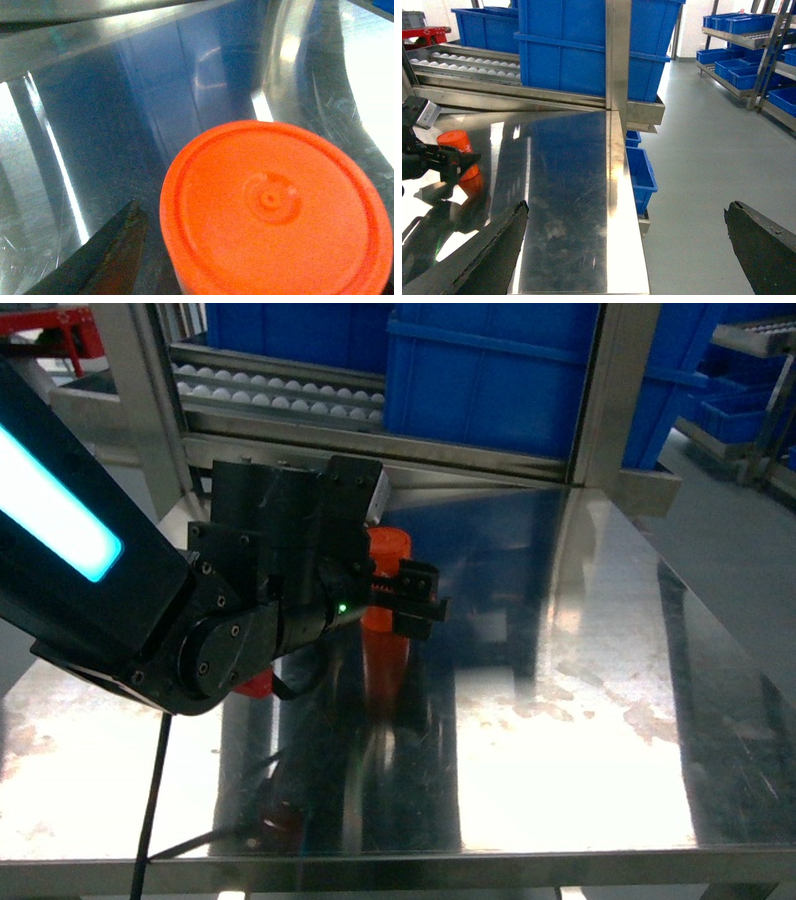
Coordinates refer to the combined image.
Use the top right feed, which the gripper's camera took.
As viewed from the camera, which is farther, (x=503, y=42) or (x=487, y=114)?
(x=503, y=42)

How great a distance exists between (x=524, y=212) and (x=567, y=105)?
70.5cm

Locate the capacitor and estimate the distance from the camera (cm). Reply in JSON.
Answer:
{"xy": [453, 141], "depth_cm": 41.5}

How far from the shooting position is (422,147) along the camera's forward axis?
0.377 m

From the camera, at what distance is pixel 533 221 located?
37.0cm

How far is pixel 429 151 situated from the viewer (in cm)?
38.1

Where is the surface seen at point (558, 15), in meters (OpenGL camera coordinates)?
(-0.129, 0.400, -0.710)

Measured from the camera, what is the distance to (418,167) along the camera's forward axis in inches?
15.04

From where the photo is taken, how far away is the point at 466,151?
43.6 centimetres

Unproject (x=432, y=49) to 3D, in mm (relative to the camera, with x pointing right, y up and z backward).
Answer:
(-741, 454, -1064)

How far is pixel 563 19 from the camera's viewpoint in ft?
2.341

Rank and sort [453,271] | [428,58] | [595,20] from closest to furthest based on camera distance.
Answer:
[453,271]
[595,20]
[428,58]

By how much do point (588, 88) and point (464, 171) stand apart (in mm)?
505

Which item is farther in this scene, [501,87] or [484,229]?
[501,87]

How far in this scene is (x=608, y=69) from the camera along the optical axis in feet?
2.267

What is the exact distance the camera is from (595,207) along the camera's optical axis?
0.396m

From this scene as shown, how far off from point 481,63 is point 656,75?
760 millimetres

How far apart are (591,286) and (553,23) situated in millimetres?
706
